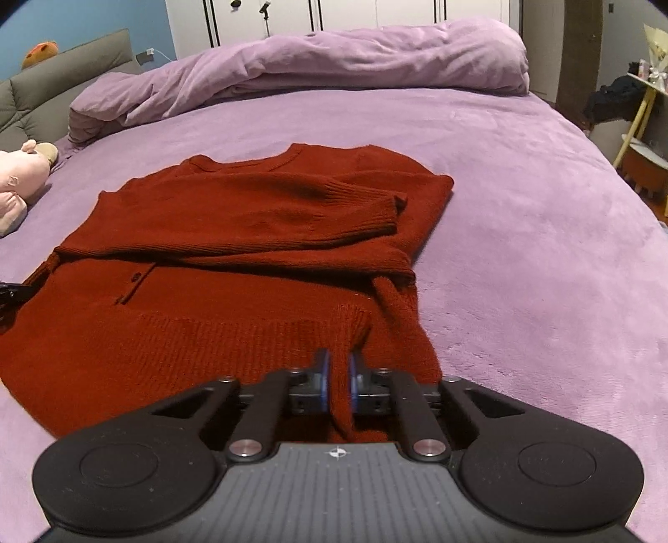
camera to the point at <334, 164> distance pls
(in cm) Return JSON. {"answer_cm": 31.5}
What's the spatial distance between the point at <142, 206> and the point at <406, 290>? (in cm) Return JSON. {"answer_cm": 30.3}
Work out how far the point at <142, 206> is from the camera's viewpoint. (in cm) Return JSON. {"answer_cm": 30.0}
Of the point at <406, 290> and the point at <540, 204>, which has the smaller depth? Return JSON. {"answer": "point at <406, 290>"}
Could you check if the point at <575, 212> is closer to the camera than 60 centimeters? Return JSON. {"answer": true}
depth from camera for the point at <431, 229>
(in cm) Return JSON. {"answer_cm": 23.4}
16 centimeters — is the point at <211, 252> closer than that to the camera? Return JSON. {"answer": false}
